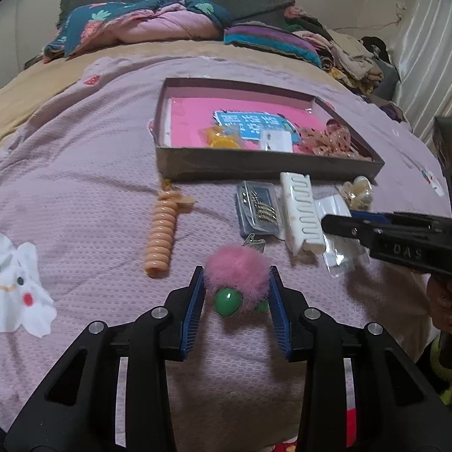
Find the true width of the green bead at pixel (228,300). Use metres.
I'd estimate 0.013 m.
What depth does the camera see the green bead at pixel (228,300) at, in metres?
About 0.095 m from the camera.
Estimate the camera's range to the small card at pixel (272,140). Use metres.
The depth is 0.250 m.
